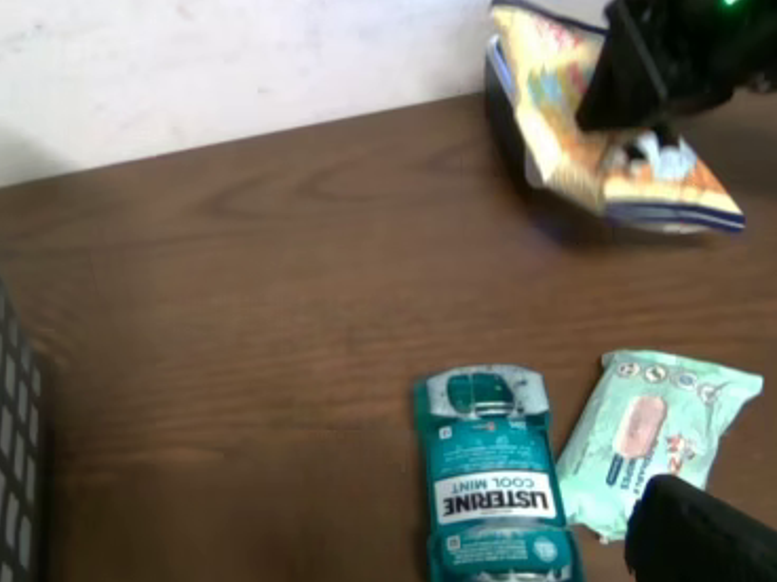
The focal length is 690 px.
The distance separating the teal wipes packet at (x=668, y=397) from the fingertips is 0.346 m.
